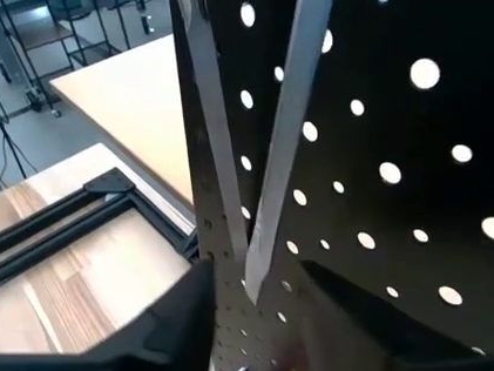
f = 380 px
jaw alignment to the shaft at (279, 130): 5 mm to the right / 40 mm up
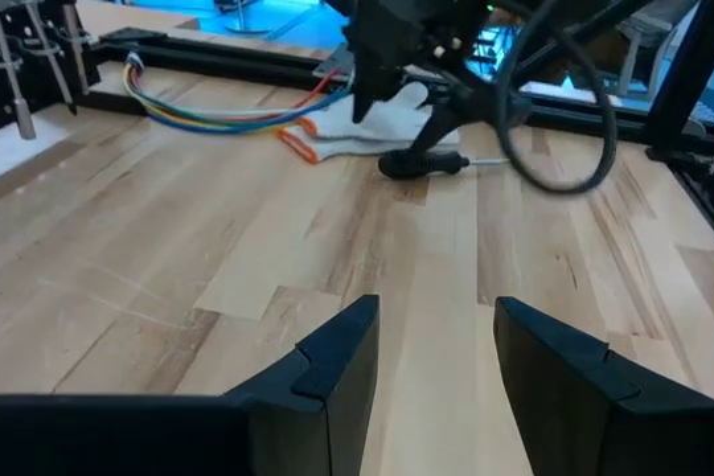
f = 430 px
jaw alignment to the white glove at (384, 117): 28 mm to the left / 23 mm up
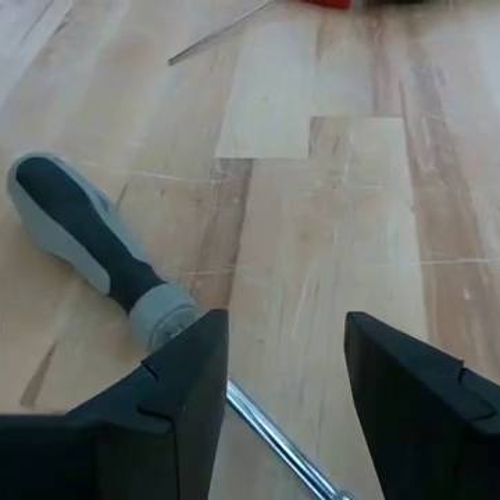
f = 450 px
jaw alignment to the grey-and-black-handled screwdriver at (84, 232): 69 mm to the left / 9 mm up
